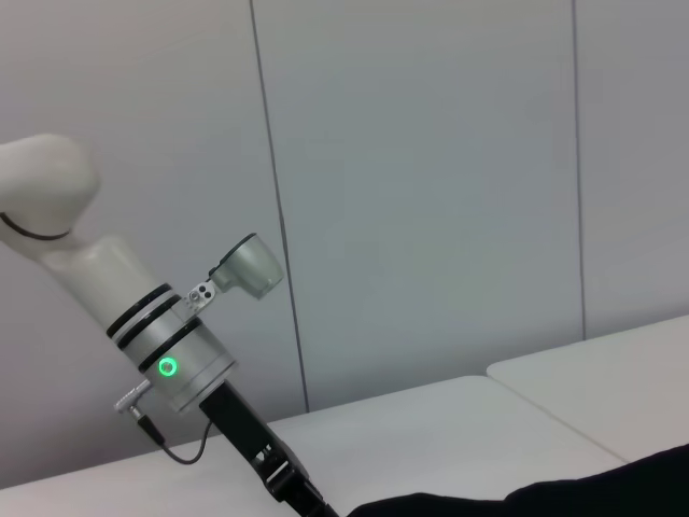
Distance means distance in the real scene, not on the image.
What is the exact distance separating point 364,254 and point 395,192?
8.6 cm

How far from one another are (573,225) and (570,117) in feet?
0.461

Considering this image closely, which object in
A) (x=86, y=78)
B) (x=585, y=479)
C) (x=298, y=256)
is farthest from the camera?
(x=298, y=256)

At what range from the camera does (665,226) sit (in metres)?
0.905

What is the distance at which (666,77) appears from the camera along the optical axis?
851mm

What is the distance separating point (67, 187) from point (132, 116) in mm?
295

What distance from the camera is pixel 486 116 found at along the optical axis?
0.803 metres

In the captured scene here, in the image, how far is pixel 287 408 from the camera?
826 mm

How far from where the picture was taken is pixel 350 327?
82.4 centimetres

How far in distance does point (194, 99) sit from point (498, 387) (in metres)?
0.477

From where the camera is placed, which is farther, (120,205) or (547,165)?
(547,165)

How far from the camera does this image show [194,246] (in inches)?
29.73

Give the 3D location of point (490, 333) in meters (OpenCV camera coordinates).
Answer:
(0.187, 0.097, 0.875)

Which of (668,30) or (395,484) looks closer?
(395,484)

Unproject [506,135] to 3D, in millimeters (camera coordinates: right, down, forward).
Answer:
(194, -156, 815)

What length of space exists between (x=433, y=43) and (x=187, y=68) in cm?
28.2

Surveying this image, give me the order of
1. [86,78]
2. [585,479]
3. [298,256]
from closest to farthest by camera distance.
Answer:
[585,479]
[86,78]
[298,256]

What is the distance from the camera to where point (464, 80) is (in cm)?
78.6

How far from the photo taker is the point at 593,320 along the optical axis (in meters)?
0.912

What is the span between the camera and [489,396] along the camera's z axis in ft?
2.446

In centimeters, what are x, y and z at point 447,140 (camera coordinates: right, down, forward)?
(11.8, -14.7, 79.8)

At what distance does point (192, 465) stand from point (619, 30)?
2.354 ft

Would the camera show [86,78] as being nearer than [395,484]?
No
